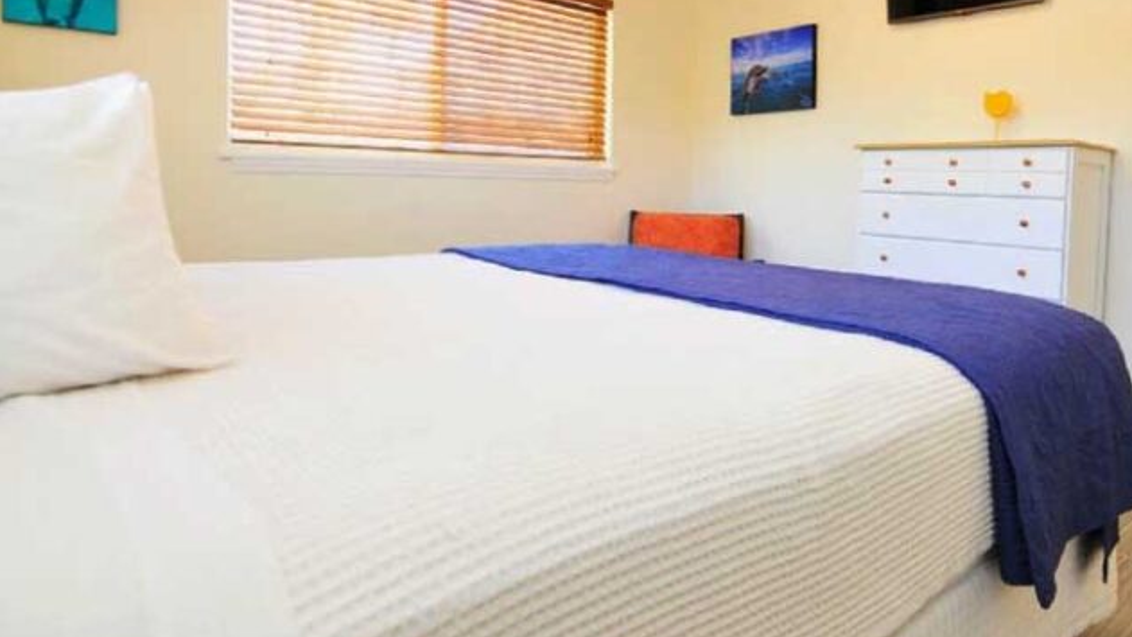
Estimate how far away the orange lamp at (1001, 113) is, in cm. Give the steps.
Edges: (998, 89), (998, 139)
Physical span: about 20.9 cm
Span in pixels = 139 - 89 = 50 px
Focal length: about 730 px
Distance from the camera = focal length * physical span / span in pixels = 730 * 20.9 / 50 = 305.1 cm
